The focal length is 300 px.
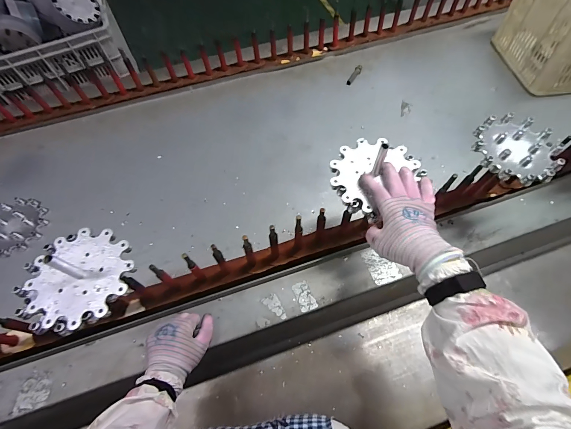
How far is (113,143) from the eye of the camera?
2.870 ft

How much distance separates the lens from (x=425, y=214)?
1.437 ft

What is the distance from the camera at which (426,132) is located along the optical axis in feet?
2.707

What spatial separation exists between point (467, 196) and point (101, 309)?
0.732 metres

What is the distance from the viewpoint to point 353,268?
64.0 centimetres

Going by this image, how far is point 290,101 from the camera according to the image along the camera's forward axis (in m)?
0.889

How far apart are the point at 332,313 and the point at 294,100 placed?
598 millimetres

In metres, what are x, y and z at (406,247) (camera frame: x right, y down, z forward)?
(0.162, 0.044, 0.404)

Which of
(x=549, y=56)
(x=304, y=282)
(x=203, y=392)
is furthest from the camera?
(x=549, y=56)

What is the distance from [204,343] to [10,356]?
389mm

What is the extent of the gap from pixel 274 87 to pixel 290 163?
284 mm

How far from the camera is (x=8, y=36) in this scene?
3.966ft

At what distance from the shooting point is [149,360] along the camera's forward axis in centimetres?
54.1

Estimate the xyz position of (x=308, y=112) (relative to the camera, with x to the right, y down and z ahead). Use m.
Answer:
(0.066, -0.285, 0.864)

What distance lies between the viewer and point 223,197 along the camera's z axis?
2.443ft

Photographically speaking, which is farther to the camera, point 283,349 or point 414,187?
point 283,349

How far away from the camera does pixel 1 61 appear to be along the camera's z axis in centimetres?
122.0

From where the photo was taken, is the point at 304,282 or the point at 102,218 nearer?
the point at 304,282

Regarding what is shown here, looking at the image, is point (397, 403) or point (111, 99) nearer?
point (397, 403)

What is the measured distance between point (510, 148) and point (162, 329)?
0.710 meters

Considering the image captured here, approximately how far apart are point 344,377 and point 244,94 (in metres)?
0.805

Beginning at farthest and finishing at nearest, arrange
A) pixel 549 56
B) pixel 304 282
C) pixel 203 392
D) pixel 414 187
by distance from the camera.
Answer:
pixel 549 56
pixel 203 392
pixel 304 282
pixel 414 187

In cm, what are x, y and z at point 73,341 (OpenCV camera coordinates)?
(-42.1, 25.3, 60.0)
